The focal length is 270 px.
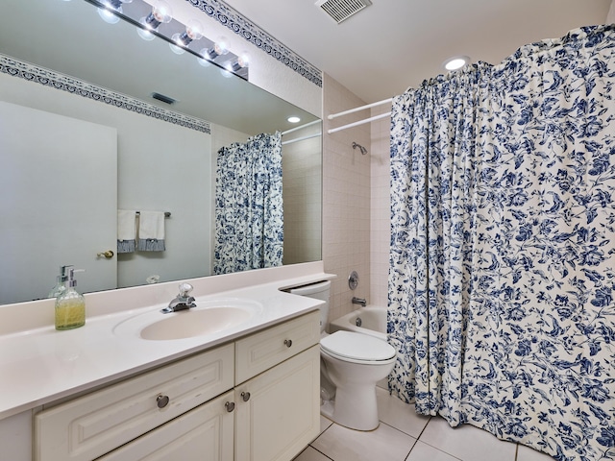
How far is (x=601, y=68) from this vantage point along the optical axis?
1290 mm

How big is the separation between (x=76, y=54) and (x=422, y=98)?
1.83 metres

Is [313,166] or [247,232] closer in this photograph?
[247,232]

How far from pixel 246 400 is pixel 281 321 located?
0.28m

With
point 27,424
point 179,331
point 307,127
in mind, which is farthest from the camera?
point 307,127

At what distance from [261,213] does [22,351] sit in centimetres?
120

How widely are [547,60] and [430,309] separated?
58.8 inches

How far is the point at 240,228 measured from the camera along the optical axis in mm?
1585

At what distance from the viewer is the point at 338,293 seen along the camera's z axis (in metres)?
2.37

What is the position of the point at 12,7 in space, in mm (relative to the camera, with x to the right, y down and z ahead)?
(-1005, -763, 928)

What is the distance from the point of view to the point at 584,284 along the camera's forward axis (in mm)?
1319

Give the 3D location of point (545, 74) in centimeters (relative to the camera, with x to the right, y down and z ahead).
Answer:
(124, -81, 141)

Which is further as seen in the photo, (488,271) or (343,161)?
(343,161)

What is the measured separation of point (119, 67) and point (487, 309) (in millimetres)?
2214

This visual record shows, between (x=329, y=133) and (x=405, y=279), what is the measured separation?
1292 millimetres

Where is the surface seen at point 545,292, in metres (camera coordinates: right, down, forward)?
(1.24, 0.32, 1.42)

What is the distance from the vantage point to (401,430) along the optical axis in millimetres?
1583

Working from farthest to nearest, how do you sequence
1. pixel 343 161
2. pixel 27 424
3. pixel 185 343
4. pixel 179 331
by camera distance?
pixel 343 161 → pixel 179 331 → pixel 185 343 → pixel 27 424

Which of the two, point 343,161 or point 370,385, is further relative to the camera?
point 343,161

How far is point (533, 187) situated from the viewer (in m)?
1.46

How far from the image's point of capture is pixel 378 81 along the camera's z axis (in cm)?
236

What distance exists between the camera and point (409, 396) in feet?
5.98

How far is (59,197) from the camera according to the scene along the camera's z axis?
0.99m
